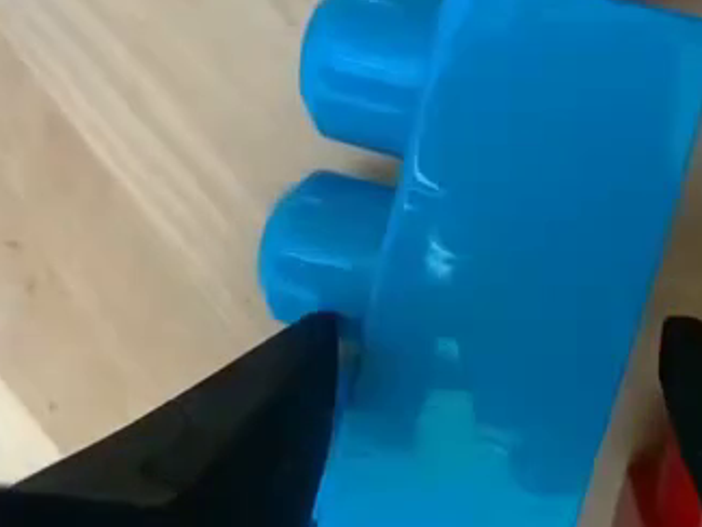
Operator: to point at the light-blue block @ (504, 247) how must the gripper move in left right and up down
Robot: Shift 0.2 cm left and 2.0 cm up.
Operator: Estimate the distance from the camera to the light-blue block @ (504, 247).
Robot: Approximately 9.8 cm.
